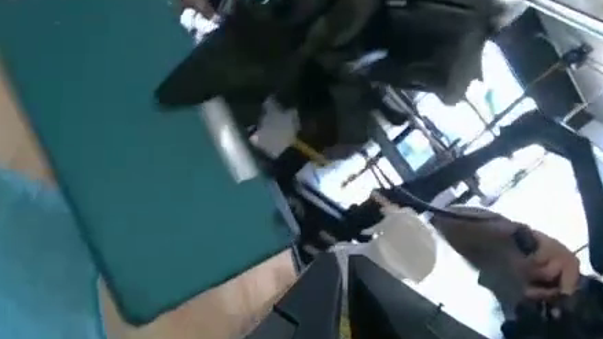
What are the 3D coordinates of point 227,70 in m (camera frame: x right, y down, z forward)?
(-0.043, -0.056, 0.261)

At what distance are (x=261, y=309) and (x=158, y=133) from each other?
0.320m

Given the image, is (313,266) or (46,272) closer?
(313,266)

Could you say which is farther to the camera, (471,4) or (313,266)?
(471,4)

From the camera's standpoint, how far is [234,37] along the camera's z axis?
0.265m

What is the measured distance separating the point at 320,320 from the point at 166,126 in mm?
188

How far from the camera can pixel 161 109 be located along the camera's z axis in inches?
9.31

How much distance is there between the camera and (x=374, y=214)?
89.7 centimetres

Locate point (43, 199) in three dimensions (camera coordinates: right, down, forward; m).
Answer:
(-0.199, 0.023, 0.342)

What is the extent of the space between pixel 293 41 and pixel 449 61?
4.13 inches

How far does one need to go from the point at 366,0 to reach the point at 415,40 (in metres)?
0.071

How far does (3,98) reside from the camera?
1.405 ft

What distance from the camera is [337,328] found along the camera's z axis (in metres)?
0.067

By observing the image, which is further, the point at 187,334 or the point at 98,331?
the point at 187,334

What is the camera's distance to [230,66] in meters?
0.262

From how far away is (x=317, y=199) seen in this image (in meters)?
0.839

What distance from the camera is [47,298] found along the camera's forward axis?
28.6cm

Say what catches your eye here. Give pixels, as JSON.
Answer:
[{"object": "tablet", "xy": [131, 155]}]
